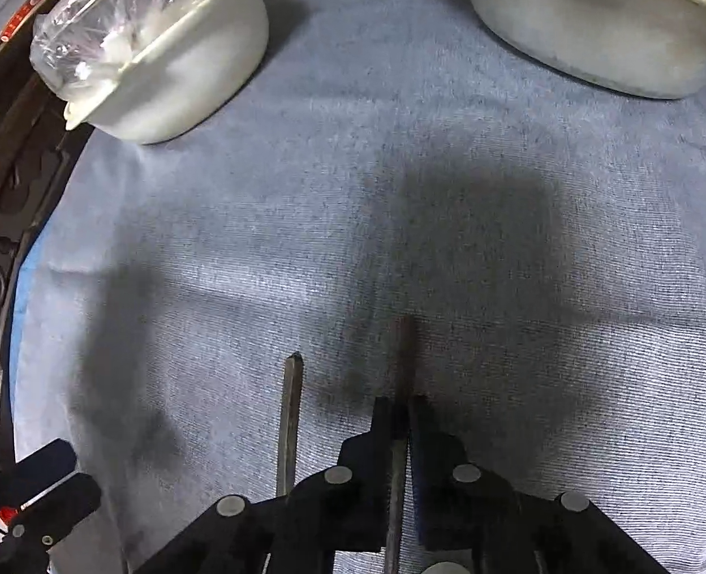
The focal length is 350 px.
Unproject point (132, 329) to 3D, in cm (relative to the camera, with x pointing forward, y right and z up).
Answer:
(18.1, -13.6, -2.2)

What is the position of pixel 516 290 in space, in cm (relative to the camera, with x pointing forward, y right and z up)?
(12.3, 6.2, 0.0)

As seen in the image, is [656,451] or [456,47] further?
[456,47]

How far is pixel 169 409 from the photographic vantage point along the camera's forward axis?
156 mm

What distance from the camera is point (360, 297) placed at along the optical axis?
141mm

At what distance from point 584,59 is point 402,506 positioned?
0.753ft

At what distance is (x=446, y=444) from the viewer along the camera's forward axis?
0.09 meters

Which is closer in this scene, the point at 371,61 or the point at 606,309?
the point at 606,309

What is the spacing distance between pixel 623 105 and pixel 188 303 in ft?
0.86

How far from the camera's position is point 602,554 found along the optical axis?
0.128 feet

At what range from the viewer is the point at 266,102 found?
0.20 metres

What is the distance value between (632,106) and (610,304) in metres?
0.13

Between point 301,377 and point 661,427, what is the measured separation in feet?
0.49

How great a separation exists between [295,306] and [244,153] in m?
0.11

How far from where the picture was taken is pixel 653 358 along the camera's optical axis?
0.10 m

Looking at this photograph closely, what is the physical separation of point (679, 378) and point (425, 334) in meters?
0.11

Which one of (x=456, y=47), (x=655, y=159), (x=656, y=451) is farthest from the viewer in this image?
(x=456, y=47)

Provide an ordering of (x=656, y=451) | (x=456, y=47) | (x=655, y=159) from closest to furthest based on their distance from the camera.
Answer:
(x=656, y=451), (x=655, y=159), (x=456, y=47)

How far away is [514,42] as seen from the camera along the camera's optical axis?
0.496ft

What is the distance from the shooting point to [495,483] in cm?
6.8

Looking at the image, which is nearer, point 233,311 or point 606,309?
point 606,309

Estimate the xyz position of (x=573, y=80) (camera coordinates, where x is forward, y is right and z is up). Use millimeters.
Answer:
(144, 120, 123)

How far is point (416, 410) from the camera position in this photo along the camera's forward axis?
108 mm
